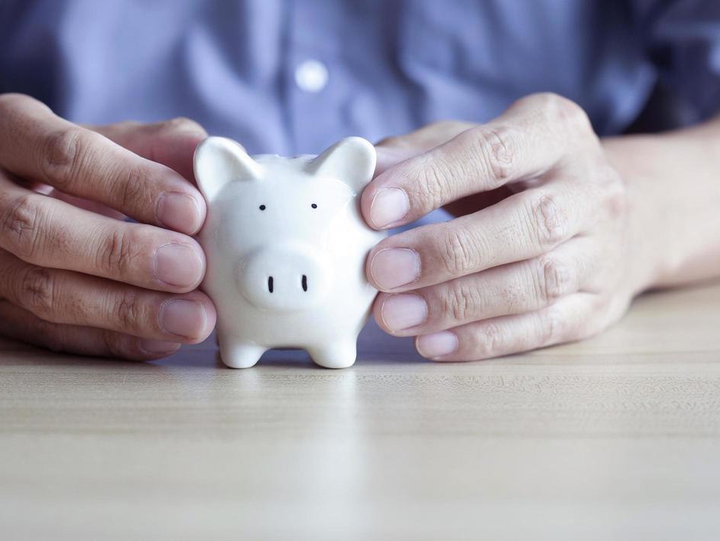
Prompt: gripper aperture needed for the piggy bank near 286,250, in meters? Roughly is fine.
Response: Approx. 0.07 metres

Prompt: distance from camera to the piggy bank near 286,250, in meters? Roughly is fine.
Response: Approx. 0.50 metres

